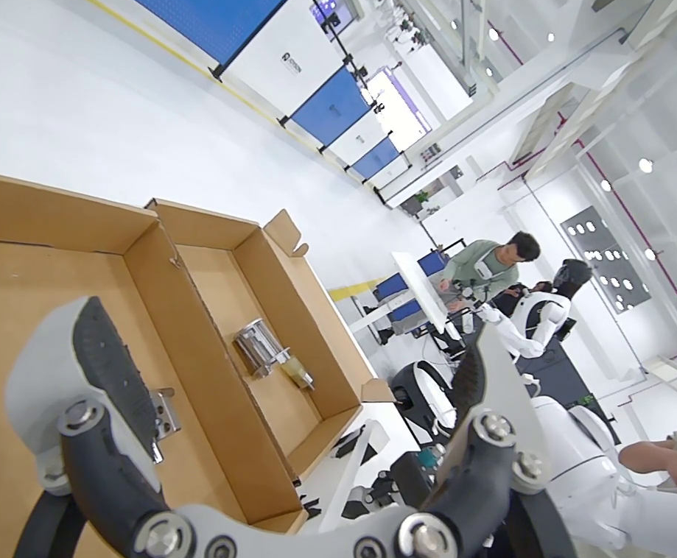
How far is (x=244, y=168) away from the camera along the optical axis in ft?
8.607

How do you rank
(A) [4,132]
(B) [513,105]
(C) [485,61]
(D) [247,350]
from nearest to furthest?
(D) [247,350], (A) [4,132], (B) [513,105], (C) [485,61]

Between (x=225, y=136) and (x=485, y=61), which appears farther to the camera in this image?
(x=485, y=61)

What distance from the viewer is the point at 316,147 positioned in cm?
494.0

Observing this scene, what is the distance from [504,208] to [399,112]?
2.653 m

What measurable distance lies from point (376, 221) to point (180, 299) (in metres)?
5.471

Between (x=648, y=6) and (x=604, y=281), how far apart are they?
4.302 m

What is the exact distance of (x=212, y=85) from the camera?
301.4 cm

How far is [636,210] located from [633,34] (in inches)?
129.75

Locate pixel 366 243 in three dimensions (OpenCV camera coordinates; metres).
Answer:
(0.344, -0.442, 4.554)

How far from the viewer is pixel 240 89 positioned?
3470 mm

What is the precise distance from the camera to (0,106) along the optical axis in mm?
1096

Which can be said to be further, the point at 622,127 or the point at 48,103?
the point at 622,127

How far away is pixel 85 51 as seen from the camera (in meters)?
1.713

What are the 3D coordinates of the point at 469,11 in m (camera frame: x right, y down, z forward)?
(1.865, -3.817, 5.374)

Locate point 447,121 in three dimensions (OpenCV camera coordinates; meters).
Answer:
(1.802, -2.614, 6.286)

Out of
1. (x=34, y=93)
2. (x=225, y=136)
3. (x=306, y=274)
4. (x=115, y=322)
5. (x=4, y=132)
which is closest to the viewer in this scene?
(x=115, y=322)

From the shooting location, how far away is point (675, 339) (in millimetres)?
6387

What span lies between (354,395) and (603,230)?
26.365 ft

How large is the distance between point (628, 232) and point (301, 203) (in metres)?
6.526

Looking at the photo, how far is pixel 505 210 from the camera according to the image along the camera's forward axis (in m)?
7.070

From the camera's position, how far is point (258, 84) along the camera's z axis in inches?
141.26
